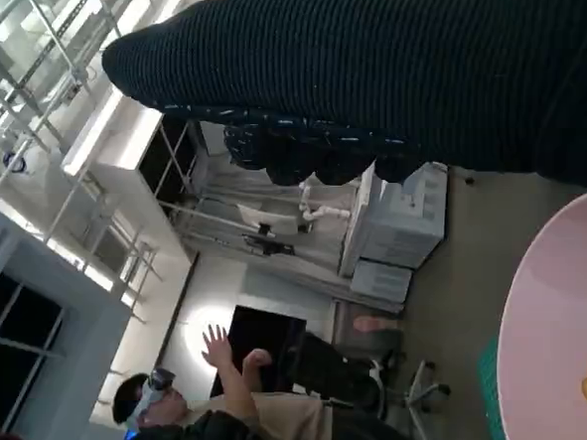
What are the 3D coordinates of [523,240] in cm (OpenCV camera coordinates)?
(114.1, 10.3, 198.2)

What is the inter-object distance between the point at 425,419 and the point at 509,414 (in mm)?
2980

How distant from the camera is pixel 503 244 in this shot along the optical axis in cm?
221.7

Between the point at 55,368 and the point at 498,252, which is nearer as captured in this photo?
the point at 498,252

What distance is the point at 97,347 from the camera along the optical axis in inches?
134.52

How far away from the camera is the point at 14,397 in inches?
118.89

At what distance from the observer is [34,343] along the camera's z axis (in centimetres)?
309.9

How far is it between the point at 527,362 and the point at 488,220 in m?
2.431

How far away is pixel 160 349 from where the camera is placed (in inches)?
173.57

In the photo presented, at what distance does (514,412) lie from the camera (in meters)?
0.278

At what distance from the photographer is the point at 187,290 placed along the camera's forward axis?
15.711 feet

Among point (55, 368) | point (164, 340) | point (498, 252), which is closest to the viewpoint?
point (498, 252)

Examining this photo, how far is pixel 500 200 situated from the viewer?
2.402 metres

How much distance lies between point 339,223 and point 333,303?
940 millimetres

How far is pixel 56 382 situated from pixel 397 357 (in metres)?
3.062

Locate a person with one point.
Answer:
(221, 422)

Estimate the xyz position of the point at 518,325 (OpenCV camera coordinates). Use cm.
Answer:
(18.1, 8.4, 32.1)

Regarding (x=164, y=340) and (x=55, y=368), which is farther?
(x=164, y=340)
